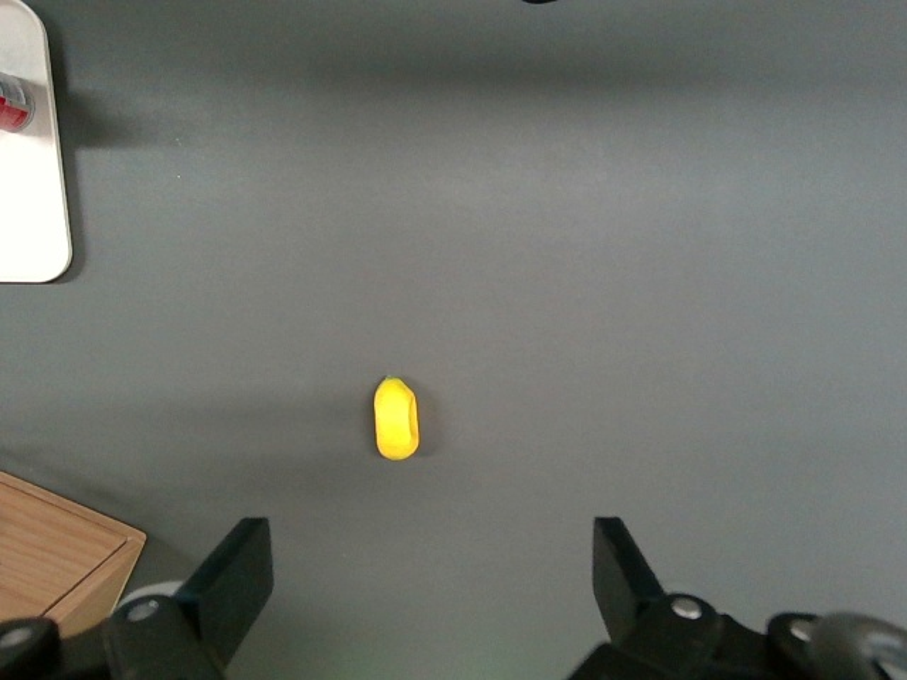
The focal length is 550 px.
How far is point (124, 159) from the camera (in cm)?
54.1
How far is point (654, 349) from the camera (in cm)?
59.8
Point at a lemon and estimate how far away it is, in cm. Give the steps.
Pixel: (394, 418)
Edges: (396, 377), (396, 461)
Span in the image = 461 - 377 = 84 px
True span ≈ 8.6 cm
Depth = focal length · true span / span in the image = 550 · 8.6 / 84 = 56.3 cm
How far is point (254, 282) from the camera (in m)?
0.568
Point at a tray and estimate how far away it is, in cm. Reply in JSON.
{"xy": [31, 197], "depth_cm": 54.1}
